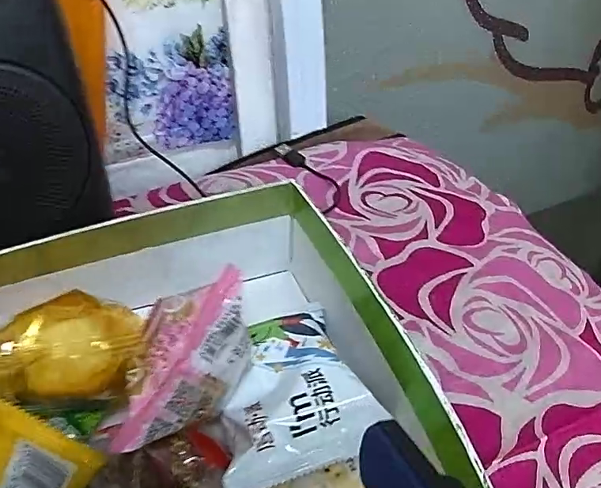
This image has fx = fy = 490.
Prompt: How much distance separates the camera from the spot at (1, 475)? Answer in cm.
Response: 12.6

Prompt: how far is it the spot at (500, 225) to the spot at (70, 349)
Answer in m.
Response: 0.315

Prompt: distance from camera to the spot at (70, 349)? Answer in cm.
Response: 16.7

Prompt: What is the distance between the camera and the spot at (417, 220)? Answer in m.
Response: 0.357

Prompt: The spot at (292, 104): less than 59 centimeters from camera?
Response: yes

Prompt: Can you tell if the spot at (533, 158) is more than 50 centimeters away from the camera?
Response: yes

